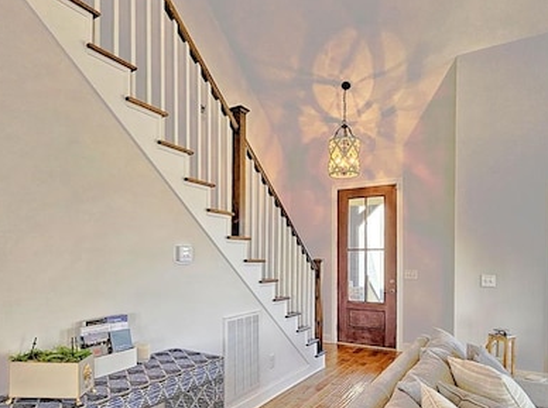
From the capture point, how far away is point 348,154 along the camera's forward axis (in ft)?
13.6

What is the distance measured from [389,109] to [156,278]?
388 centimetres

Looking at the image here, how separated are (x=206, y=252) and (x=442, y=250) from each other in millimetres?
3399

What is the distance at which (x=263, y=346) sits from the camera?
3.43m

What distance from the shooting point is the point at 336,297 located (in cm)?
580

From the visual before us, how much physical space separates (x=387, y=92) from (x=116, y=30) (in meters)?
3.53

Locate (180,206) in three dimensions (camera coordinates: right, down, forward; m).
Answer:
(-0.61, 0.03, 2.61)

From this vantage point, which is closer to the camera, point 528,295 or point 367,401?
point 367,401

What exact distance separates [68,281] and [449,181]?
4477 millimetres

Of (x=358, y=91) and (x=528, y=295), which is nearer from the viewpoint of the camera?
(x=528, y=295)

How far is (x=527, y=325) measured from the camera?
3.88 meters

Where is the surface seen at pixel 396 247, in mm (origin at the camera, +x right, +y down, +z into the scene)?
(1603, 609, 5416)

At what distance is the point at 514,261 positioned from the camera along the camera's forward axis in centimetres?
400

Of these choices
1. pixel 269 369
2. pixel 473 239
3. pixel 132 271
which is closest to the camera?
pixel 132 271

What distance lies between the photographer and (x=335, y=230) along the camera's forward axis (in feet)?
19.3

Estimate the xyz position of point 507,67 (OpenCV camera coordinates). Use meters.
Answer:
(2.22, -1.27, 4.22)

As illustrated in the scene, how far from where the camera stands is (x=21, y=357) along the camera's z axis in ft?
5.13

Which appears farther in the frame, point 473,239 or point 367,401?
point 473,239

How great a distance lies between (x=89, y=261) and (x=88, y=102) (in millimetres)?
815

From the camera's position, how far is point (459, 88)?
444 centimetres

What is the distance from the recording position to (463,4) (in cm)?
410

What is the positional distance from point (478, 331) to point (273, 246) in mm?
2265

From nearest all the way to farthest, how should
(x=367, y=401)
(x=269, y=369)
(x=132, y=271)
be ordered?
(x=367, y=401)
(x=132, y=271)
(x=269, y=369)
